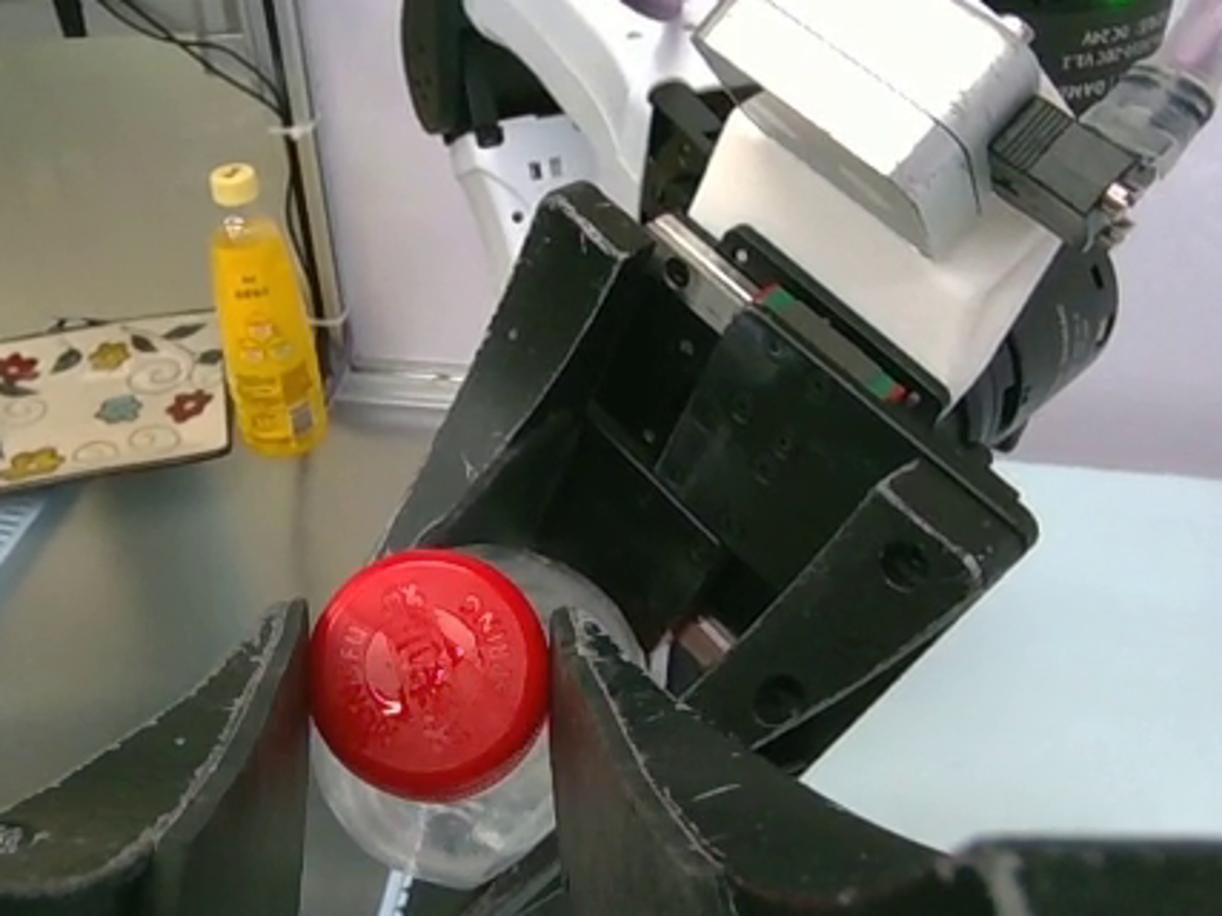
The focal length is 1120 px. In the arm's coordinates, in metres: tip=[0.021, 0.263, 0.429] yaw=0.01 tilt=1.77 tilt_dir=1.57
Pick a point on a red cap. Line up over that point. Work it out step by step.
Red cap: at (427, 645)
Spot straight below the gripper: (435, 621)
Offset right in the picture ≈ 0.000 m
Offset up in the picture ≈ -0.012 m
Picture right, in the arm's axes = (cos(yaw), sin(yaw)) = (cos(0.01), sin(0.01)) = (1.000, 0.010)
Picture up, in the arm's axes = (-sin(yaw), cos(yaw)) = (-0.010, 1.000)
Move = offset right * picture right + offset up * picture up = 0.000 * (1.000, 0.010) + (-0.012) * (-0.010, 1.000) = (0.000, -0.012) m
Goal = tip + move = (0.021, 0.263) + (0.000, -0.012) = (0.021, 0.251) m
Distance to move = sqrt(0.000^2 + (-0.012)^2) = 0.012 m
Lined up to begin with (within 0.02 m)? 0.012 < 0.02, so yes
